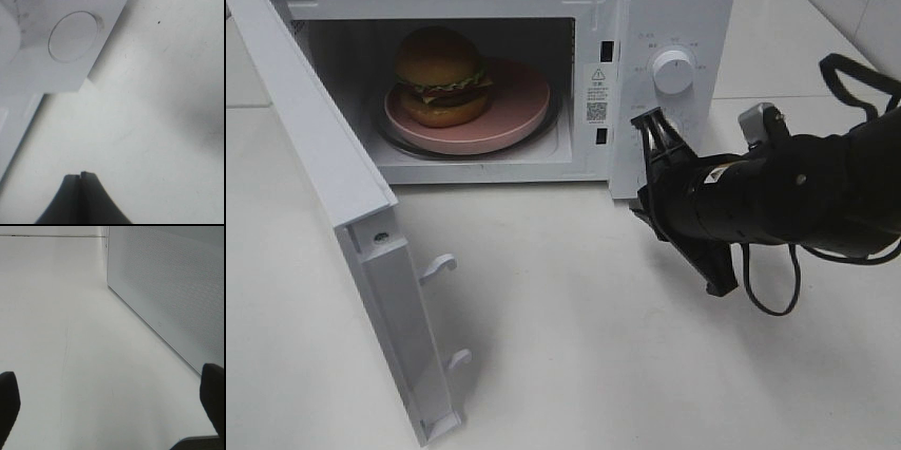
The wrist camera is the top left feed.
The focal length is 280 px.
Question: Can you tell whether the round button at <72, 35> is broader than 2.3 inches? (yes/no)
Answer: No.

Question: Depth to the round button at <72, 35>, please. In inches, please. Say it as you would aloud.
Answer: Seven inches.

